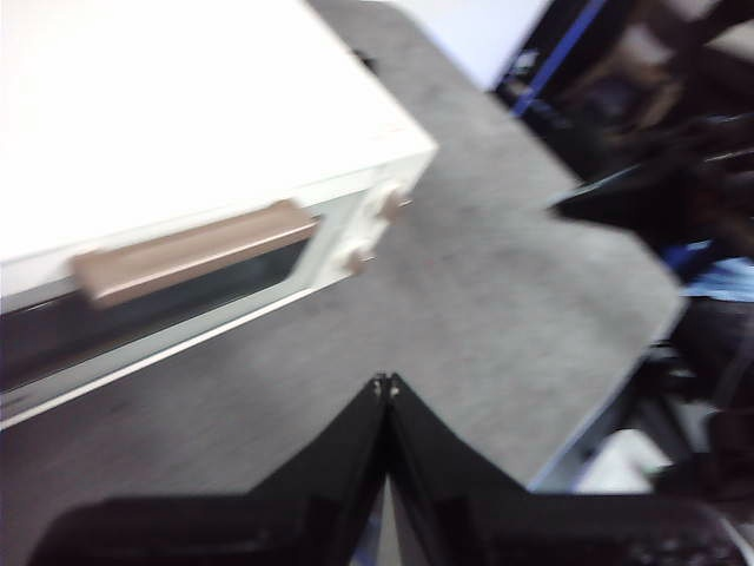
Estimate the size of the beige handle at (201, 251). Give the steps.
Actual size ≈ 13.0 cm
Edge pixels: (80, 284), (316, 221)
Size in the image = √((316 - 80)² + (284 - 221)²) = 244 px
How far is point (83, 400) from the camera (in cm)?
39.3
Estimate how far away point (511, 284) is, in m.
0.707
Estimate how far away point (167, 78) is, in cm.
32.9
